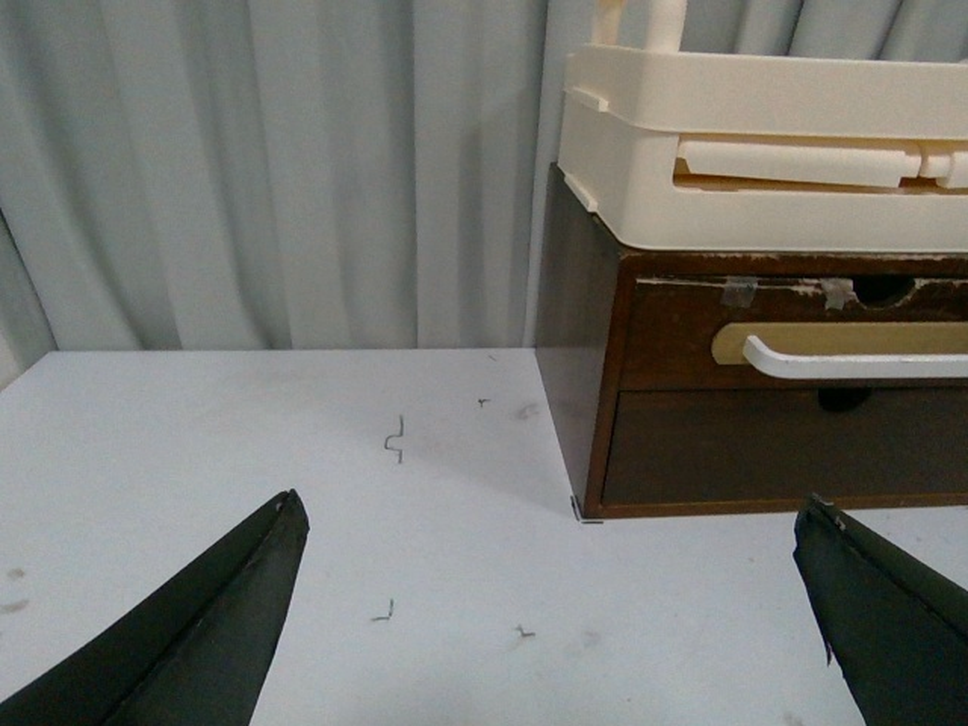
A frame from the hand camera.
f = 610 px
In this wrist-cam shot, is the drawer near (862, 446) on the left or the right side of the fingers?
Should be right.

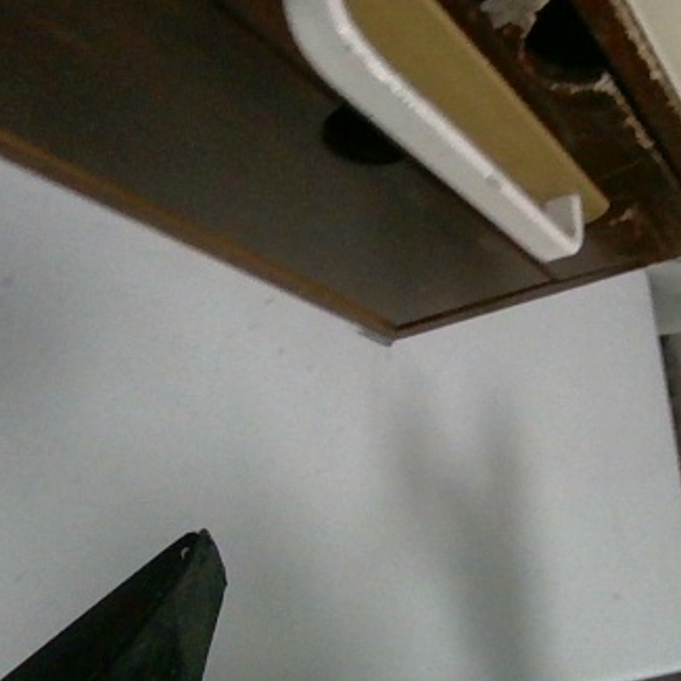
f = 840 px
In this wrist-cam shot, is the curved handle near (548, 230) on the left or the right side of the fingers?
Should be right.

